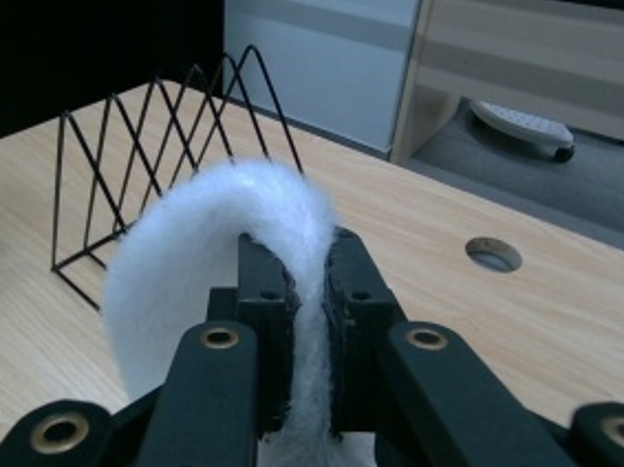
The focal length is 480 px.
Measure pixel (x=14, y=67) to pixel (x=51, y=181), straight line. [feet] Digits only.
4
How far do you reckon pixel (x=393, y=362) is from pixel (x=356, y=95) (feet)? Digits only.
5
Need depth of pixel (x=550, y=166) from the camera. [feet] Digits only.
6
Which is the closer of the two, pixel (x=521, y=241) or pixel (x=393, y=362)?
pixel (x=393, y=362)
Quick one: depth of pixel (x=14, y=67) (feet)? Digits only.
5
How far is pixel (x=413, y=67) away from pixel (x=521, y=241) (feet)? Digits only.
4
